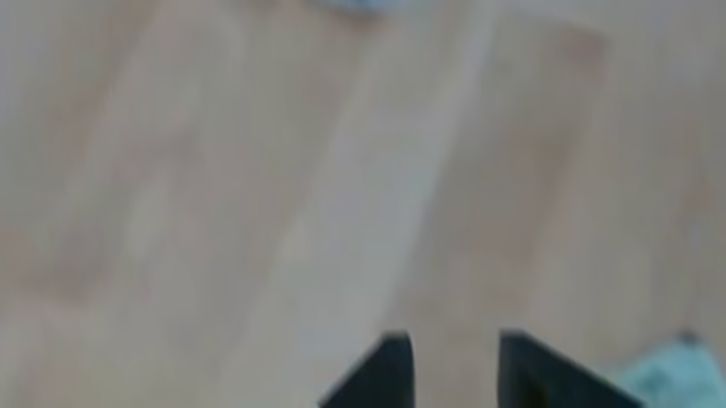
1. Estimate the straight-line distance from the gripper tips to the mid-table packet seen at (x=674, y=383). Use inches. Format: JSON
{"answer_in": 6.4}
